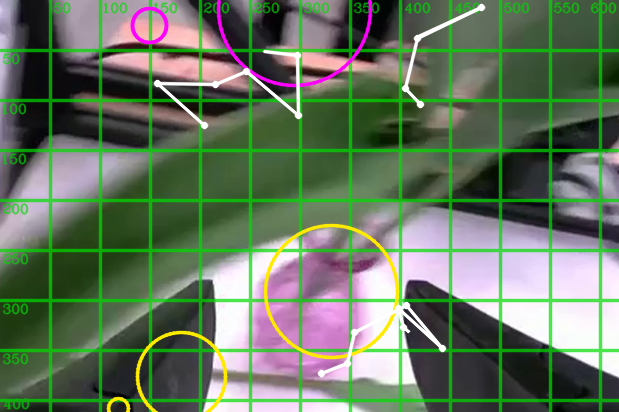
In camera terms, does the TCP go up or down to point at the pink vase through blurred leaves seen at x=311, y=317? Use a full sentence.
In image space, the end effector points at the pink vase through blurred leaves seen at x=311, y=317 after moving down.
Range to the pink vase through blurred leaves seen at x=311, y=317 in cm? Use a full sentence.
The pink vase through blurred leaves seen at x=311, y=317 lies at roughly 24.2 cm from the camera.
